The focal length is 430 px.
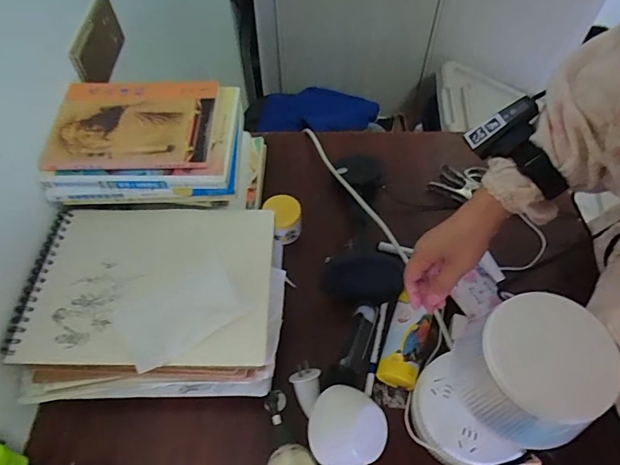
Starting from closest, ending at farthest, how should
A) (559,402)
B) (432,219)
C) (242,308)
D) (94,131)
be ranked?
(559,402) → (242,308) → (94,131) → (432,219)

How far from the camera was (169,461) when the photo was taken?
535 mm

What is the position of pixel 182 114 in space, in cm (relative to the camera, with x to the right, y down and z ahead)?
(-17.6, -16.3, 59.1)

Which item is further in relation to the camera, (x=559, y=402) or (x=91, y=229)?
(x=91, y=229)

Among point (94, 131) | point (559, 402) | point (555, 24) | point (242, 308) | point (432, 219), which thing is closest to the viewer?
point (559, 402)

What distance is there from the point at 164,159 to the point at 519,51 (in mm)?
1107

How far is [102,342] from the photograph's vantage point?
1.595ft

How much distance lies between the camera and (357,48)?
1.422 metres

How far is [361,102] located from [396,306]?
85.6 centimetres

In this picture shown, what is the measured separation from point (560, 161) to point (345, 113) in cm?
93.6

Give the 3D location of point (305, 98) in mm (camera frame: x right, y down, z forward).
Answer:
(-14, -397, 1278)

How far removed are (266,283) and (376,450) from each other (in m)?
0.226

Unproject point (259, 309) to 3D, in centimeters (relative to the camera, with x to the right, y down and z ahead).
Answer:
(-6.1, 9.2, 51.5)

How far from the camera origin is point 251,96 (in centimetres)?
170.8

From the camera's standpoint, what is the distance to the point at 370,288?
577mm

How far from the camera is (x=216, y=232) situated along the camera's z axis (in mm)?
574

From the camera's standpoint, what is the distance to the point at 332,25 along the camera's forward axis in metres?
1.311

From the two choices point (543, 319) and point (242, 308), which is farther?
point (242, 308)

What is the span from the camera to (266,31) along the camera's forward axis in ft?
4.616

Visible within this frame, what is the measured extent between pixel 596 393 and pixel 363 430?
0.780 feet

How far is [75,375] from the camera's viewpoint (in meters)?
0.498

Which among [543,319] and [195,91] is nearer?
[543,319]
